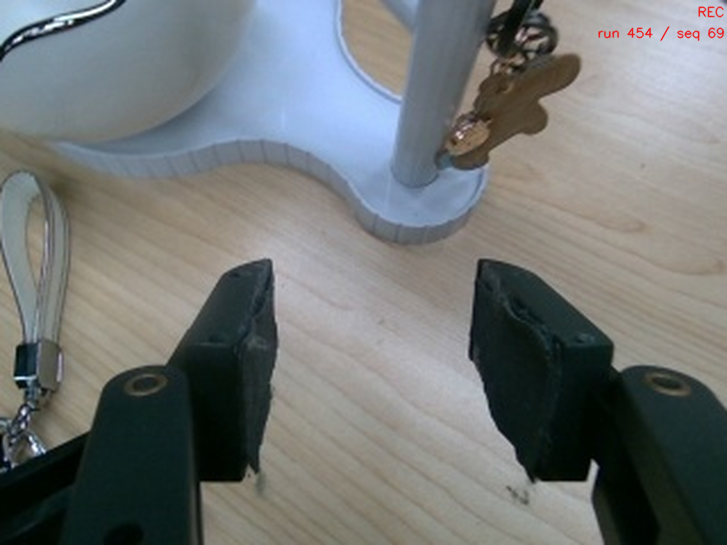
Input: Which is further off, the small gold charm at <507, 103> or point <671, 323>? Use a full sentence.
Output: Depth comparison of the small gold charm at <507, 103> and point <671, 323>: the farther is point <671, 323>.
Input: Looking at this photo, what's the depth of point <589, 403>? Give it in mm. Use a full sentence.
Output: By my estimate, point <589, 403> is 74 mm from the camera.
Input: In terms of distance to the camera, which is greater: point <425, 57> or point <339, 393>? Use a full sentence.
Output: Measured from the camera, the farther of point <425, 57> and point <339, 393> is point <339, 393>.
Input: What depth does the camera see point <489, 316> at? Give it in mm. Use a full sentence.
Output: From the lens, point <489, 316> is about 94 mm away.
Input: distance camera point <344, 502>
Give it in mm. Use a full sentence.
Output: From where the picture was taken, point <344, 502> is about 171 mm away.
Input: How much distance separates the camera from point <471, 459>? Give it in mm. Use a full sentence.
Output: The distance between the lens and point <471, 459> is 177 mm.
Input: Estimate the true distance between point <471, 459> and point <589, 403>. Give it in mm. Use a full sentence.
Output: In the real scene, point <471, 459> and point <589, 403> are separated by 113 mm, point to point.
